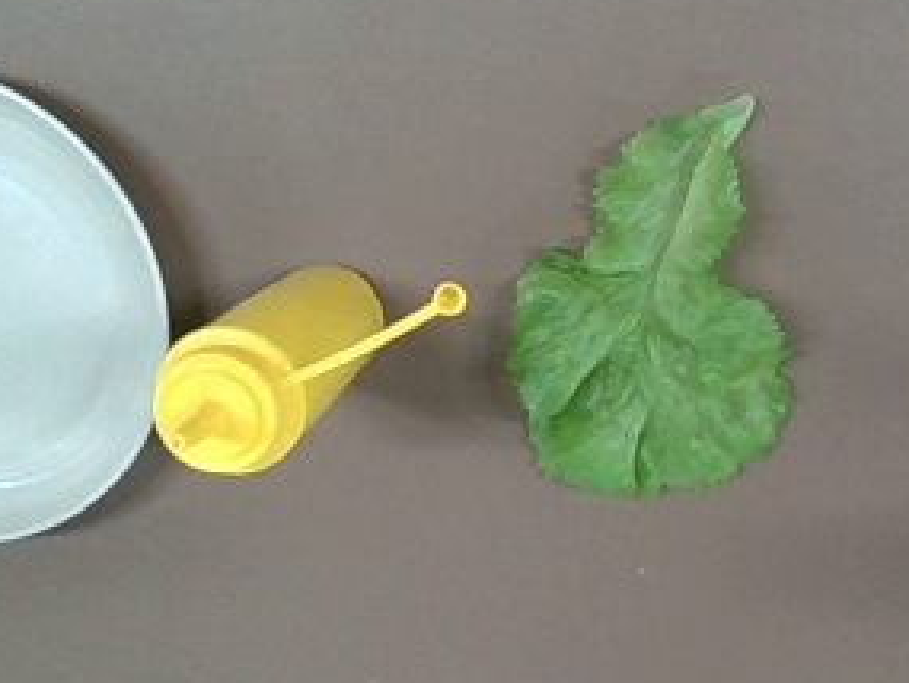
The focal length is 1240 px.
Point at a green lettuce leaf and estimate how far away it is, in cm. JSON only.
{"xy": [645, 365], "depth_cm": 50.2}
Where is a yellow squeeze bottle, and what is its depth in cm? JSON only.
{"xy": [243, 387], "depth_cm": 36.6}
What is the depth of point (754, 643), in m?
0.552
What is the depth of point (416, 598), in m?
0.550
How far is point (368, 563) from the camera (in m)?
0.546
